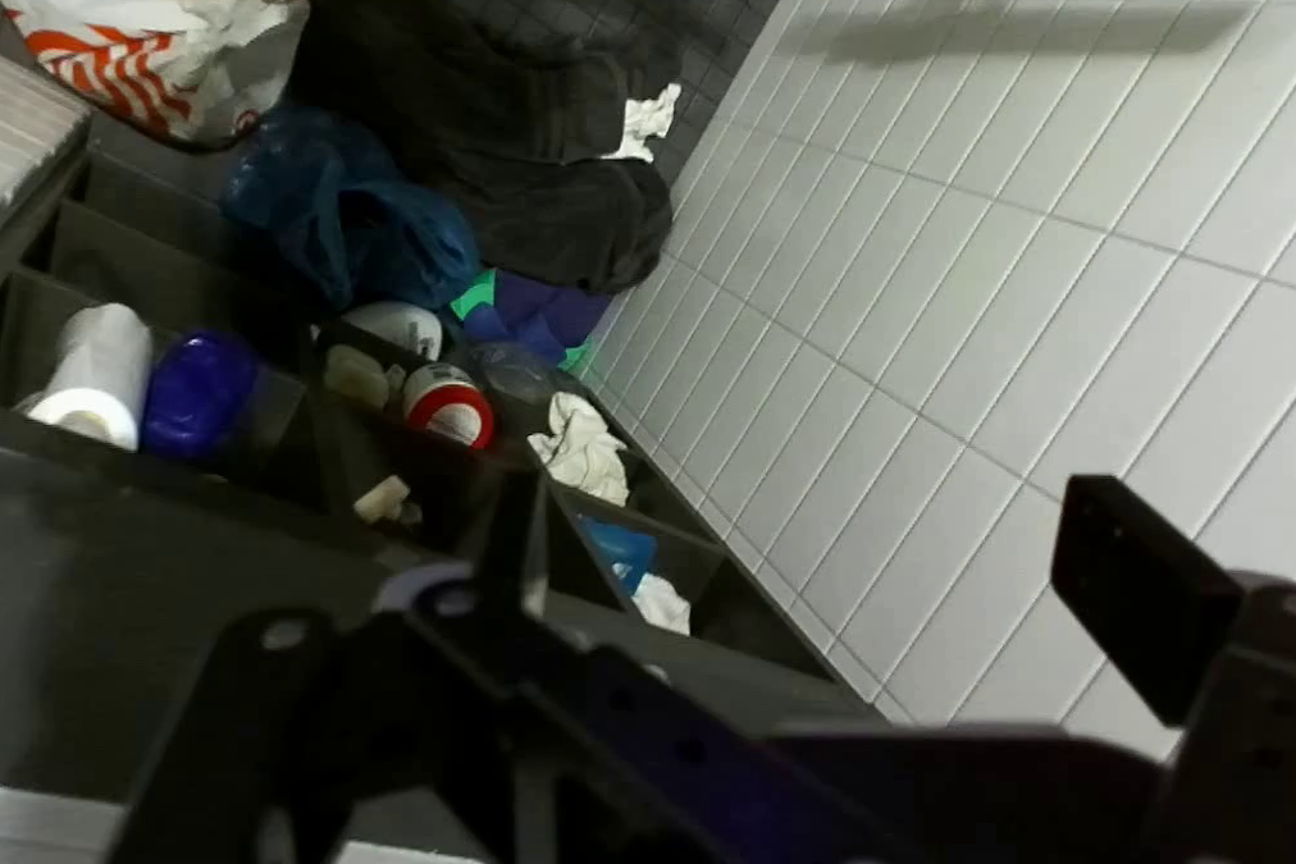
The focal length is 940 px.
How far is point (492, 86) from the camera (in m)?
1.39
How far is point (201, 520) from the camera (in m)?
0.53
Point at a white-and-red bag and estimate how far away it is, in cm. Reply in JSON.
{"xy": [163, 27], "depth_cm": 108.5}
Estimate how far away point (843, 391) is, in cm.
108.3
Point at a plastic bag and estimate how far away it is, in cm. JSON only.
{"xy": [368, 232], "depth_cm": 123.2}
